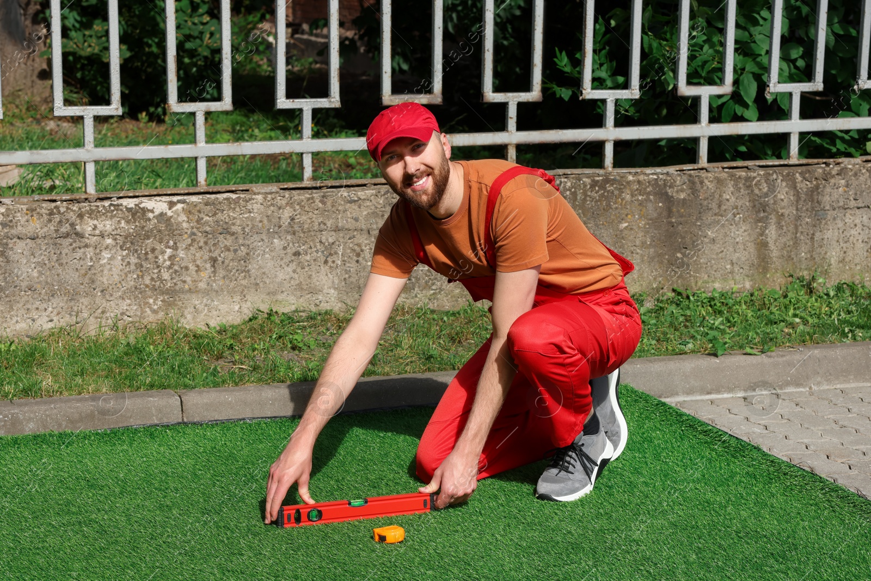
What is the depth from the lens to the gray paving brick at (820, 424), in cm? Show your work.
Edges: (800, 425), (841, 427)
Physical span parallel to the image plane ≈ 17.7 cm
Apparent span = sqrt((841 - 800)^2 + (427 - 425)^2) = 41 px
Focal length ≈ 910 px
Depth = focal length * physical span / apparent span = 910 * 17.7 / 41 = 392.9 cm
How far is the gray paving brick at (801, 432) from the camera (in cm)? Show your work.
Edges: (776, 430), (822, 436)
Physical span parallel to the image plane ≈ 19.8 cm
Apparent span = sqrt((822 - 776)^2 + (436 - 430)^2) = 46 px
Depth = focal length * physical span / apparent span = 910 * 19.8 / 46 = 391.7 cm
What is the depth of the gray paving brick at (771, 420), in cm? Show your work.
Edges: (751, 422), (787, 418)
Physical span parallel to the image plane ≈ 16.1 cm
Apparent span = sqrt((787 - 751)^2 + (422 - 418)^2) = 36 px
Depth = focal length * physical span / apparent span = 910 * 16.1 / 36 = 407.0 cm
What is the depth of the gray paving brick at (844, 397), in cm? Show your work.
Edges: (824, 394), (869, 390)
Physical span parallel to the image plane ≈ 21.7 cm
Apparent span = sqrt((869 - 824)^2 + (394 - 390)^2) = 45 px
Depth = focal length * physical span / apparent span = 910 * 21.7 / 45 = 438.8 cm
